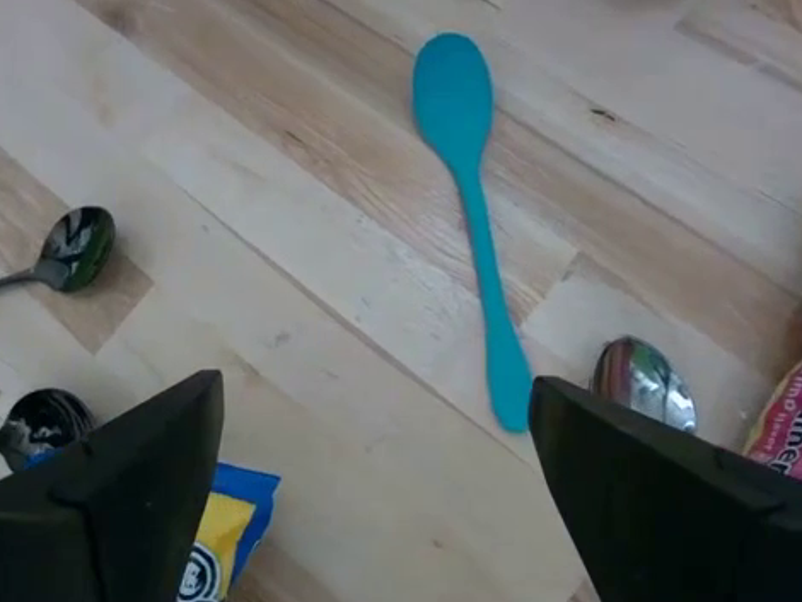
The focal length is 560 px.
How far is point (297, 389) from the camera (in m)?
0.25
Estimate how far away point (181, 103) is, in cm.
28.4
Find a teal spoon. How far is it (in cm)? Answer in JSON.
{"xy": [454, 94], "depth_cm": 25.3}
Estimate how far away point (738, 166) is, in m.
0.24
